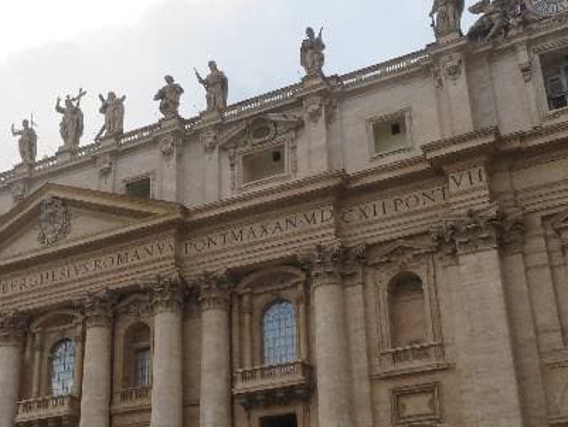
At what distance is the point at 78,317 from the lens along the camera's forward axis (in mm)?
33632

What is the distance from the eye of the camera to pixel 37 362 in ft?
112

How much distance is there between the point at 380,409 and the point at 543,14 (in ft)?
49.6

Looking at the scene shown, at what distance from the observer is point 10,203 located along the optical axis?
38.8 meters

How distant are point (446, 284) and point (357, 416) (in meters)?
5.18

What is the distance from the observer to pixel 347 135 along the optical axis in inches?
1326

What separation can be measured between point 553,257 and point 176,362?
42.2 feet

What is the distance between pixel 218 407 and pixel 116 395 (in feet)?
15.7

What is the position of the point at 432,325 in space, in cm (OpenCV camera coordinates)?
(475, 366, 2906)

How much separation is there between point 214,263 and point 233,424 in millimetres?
6131

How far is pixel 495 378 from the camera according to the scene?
1057 inches

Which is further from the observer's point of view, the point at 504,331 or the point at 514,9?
the point at 514,9

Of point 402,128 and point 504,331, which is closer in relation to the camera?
point 504,331

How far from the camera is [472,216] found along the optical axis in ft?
96.3

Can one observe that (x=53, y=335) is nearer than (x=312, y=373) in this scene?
No

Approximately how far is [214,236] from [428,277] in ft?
26.4

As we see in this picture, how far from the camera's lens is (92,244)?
112 feet

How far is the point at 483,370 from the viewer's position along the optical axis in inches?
1064

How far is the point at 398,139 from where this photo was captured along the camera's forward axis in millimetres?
33098

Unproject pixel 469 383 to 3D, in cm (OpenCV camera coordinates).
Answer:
(562, 523, 2745)

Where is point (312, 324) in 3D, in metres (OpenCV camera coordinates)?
(0.96, 3.82, 30.39)
